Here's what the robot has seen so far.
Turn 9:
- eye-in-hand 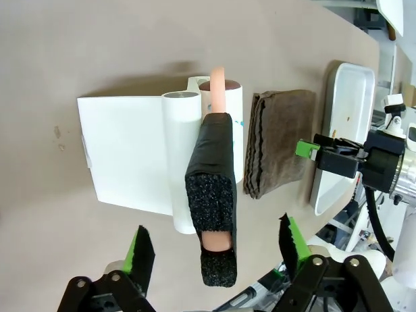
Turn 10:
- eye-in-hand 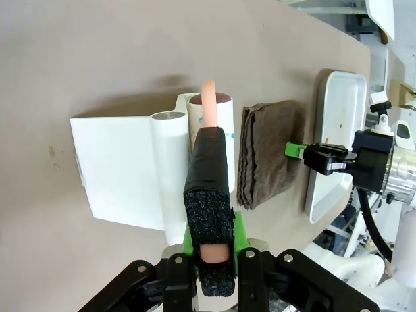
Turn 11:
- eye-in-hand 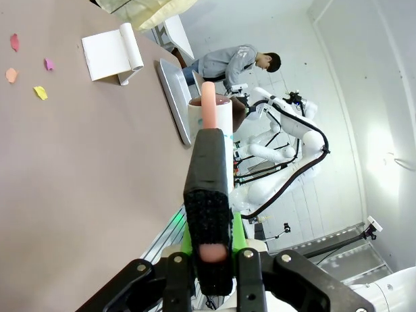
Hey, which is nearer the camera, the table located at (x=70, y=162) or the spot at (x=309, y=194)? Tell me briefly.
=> The table located at (x=70, y=162), it seems.
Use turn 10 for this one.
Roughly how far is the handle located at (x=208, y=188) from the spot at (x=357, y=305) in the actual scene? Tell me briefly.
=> My estimate is 3.0 inches.
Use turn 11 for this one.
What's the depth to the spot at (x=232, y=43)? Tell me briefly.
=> About 165.1 inches from the camera.
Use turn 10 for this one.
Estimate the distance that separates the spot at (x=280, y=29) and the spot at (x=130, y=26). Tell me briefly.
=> Just about 9.4 inches.
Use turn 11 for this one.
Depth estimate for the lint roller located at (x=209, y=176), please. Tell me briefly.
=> It's 4.0 inches away.
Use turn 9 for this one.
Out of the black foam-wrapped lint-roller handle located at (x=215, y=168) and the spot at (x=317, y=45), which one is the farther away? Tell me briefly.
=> The spot at (x=317, y=45) is further away.
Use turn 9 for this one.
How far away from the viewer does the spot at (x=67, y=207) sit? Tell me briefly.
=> 8.2 inches from the camera.
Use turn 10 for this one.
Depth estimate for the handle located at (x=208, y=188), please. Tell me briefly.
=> Around 3.9 inches.
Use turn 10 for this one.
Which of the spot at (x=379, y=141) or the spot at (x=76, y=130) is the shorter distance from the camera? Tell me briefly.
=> The spot at (x=76, y=130) is in front.
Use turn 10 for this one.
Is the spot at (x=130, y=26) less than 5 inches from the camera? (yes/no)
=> No.
